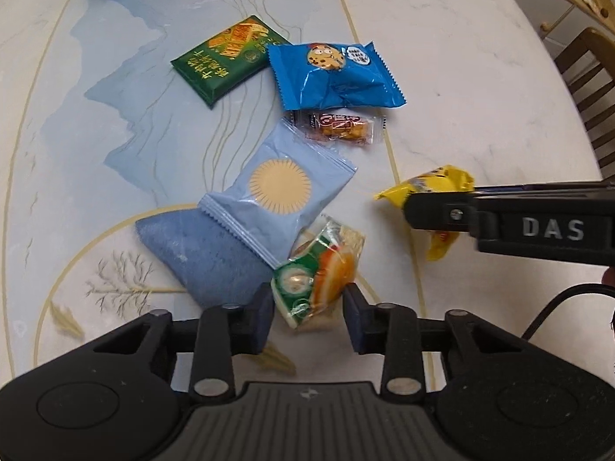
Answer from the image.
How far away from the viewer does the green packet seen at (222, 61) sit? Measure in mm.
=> I'd estimate 213 mm.
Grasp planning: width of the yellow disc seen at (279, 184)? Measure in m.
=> roughly 0.036 m
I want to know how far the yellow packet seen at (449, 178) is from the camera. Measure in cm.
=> It's roughly 16.7 cm from the lens.
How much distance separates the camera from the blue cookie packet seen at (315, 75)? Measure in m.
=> 0.196 m or so.
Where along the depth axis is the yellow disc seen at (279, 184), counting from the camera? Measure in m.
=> The depth is 0.191 m.
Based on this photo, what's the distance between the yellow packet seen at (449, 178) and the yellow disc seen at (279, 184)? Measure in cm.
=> About 9.7 cm.
